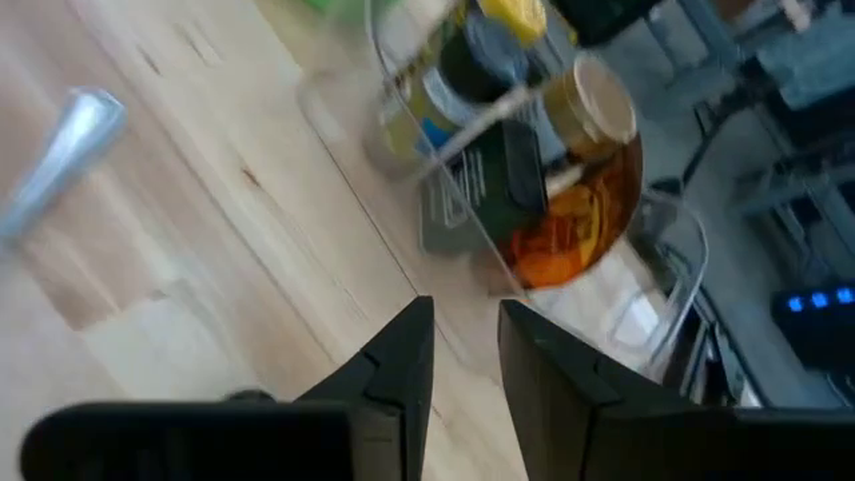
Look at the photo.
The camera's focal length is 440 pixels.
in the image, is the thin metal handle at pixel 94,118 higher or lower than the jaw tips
Higher

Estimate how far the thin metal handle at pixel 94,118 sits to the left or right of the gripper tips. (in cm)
Left 16.8 cm

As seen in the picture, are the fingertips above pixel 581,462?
Yes

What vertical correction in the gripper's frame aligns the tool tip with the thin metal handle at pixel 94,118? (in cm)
Up 4.0 cm

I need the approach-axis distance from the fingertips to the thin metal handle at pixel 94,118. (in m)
0.114 m

